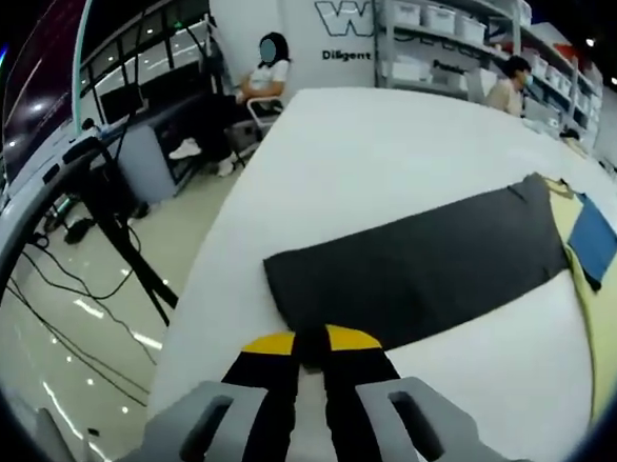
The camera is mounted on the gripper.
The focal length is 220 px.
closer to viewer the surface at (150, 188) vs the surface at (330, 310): The surface at (330, 310)
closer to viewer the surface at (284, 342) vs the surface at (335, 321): The surface at (284, 342)
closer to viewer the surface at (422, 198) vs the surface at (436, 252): The surface at (436, 252)
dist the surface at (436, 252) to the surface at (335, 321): 99 millimetres
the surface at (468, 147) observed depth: 308 millimetres
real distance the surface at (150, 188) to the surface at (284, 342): 2023 millimetres
